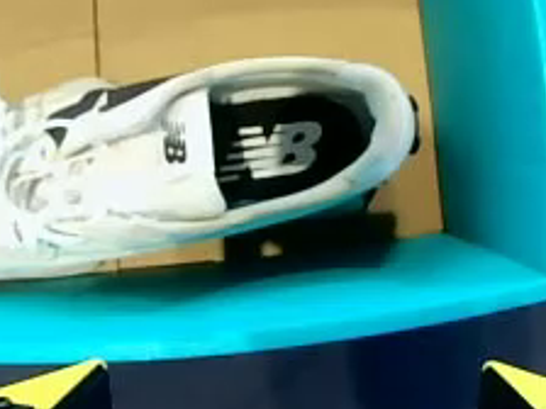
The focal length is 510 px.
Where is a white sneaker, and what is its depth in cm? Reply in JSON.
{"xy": [164, 159], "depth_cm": 20.8}
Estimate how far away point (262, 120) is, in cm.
26.6
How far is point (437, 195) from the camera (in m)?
0.323
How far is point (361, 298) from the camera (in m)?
0.206
